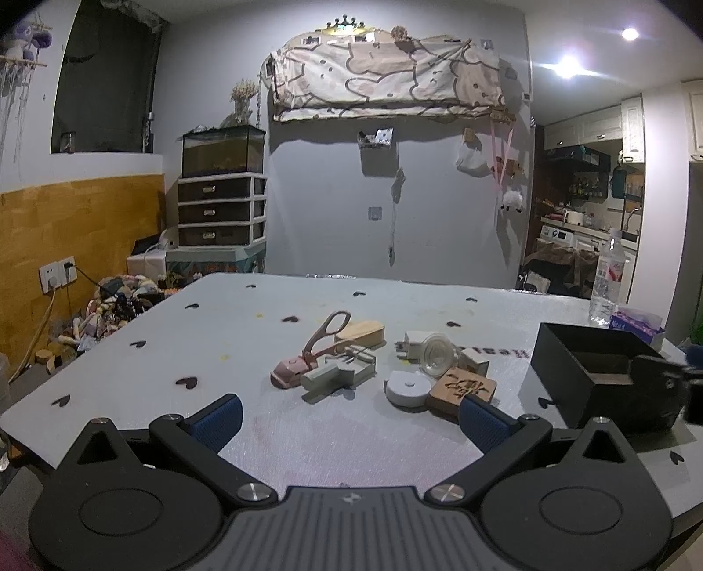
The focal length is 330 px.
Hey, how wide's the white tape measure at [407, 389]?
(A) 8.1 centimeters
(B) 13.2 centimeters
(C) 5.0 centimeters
(C)
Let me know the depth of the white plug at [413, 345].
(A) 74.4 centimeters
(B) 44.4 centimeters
(B)
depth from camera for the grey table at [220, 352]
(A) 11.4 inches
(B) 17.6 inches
(B)
